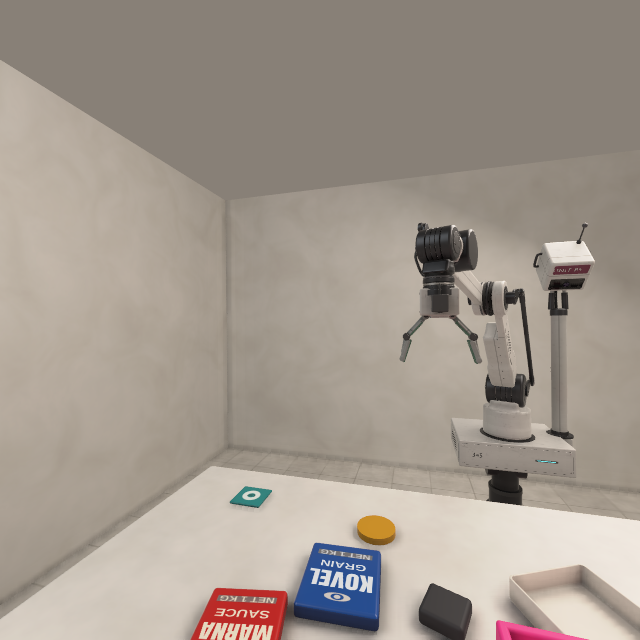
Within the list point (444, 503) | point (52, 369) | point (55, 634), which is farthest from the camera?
point (52, 369)

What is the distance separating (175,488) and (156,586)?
2.184 meters

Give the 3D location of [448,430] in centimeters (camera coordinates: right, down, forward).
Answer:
(109.8, 94.5, 282.9)

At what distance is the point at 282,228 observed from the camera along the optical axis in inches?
127.51

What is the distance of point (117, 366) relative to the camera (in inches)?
84.85

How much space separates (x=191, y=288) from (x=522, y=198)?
2.848m

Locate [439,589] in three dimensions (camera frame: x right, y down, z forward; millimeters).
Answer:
(235, 530, 651)

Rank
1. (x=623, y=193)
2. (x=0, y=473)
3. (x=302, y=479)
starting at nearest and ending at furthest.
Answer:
(x=302, y=479), (x=0, y=473), (x=623, y=193)

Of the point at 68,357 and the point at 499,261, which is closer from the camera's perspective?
the point at 68,357

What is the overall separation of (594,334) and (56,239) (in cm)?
365.3

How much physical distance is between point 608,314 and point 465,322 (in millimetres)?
1005

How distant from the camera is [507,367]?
1.185 metres

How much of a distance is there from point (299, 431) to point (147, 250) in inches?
81.16

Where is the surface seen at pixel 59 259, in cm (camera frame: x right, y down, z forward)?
(-142.4, -33.1, 180.8)

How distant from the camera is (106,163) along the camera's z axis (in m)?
2.091

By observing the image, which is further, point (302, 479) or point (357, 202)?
point (357, 202)

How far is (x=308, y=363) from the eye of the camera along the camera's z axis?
10.403ft

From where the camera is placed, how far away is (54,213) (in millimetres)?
1785

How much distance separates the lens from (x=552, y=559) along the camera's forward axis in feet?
2.524

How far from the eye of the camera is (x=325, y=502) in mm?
1018

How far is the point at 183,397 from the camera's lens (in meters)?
2.767

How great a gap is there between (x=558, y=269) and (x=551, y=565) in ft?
3.045

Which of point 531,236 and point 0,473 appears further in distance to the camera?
point 531,236
